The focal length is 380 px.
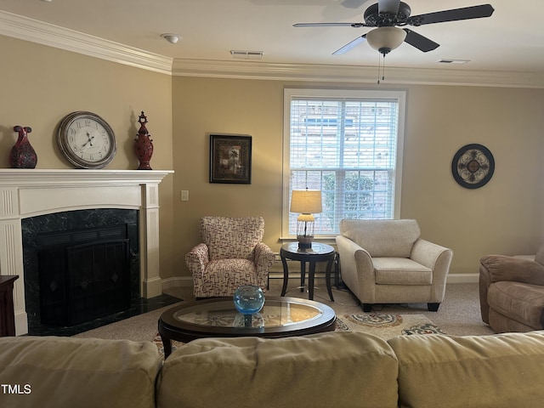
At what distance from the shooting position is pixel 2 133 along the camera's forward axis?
3.17m

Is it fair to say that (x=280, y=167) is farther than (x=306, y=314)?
Yes

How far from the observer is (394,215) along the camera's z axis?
488 centimetres

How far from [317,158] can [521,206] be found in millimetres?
2732

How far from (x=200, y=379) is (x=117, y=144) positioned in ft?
11.8

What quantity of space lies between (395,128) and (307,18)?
2.16 metres

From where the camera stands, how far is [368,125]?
4797 mm

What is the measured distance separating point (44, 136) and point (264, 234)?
255 cm

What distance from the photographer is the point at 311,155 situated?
15.7ft

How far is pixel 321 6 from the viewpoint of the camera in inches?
114

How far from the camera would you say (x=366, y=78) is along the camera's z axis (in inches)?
185

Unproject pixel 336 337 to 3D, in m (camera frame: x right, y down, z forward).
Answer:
(0.16, 0.34, 0.97)

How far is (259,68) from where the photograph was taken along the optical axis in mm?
4512

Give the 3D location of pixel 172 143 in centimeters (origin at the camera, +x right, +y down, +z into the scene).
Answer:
(-118, -72, 453)

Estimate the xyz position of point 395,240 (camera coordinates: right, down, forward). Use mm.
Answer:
(1420, 415, 4418)

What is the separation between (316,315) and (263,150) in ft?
8.21

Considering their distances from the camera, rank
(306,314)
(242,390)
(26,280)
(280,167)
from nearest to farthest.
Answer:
(242,390), (306,314), (26,280), (280,167)

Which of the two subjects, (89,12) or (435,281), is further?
(435,281)

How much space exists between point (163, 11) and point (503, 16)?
2.66 meters

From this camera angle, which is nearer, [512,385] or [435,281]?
[512,385]

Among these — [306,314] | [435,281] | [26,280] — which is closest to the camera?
[306,314]

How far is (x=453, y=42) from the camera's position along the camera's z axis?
3.69m

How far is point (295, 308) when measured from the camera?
9.26ft
